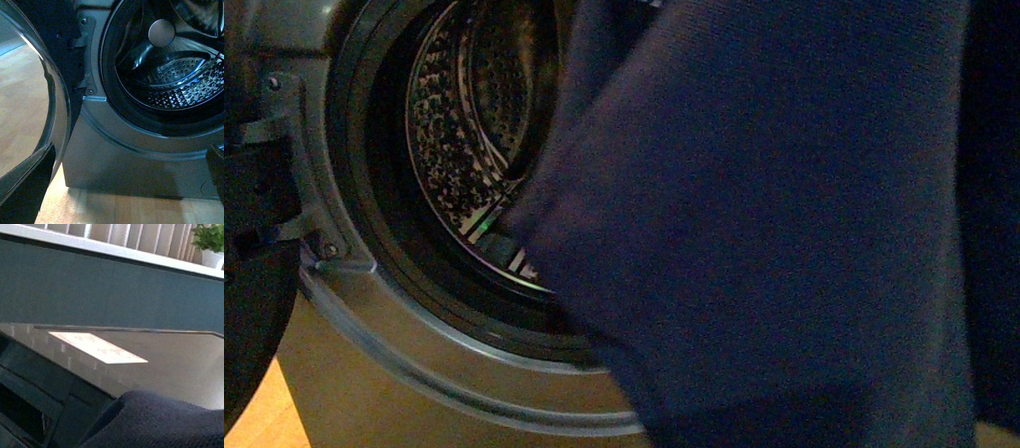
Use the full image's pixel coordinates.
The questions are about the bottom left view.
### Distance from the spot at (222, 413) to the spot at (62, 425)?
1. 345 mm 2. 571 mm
1

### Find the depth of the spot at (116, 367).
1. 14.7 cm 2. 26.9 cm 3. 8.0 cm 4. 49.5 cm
4

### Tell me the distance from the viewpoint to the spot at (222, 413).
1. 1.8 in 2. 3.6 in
2

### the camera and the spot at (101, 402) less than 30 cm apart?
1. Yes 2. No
2

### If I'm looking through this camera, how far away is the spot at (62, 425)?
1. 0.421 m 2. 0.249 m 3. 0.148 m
1

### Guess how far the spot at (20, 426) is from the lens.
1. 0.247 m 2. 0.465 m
2

